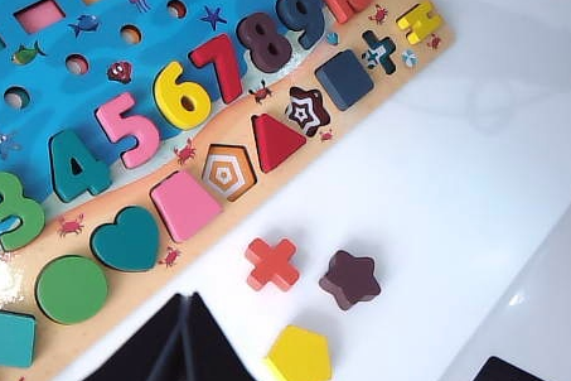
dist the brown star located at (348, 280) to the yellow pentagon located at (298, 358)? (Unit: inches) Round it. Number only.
2
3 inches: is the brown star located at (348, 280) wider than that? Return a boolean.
false
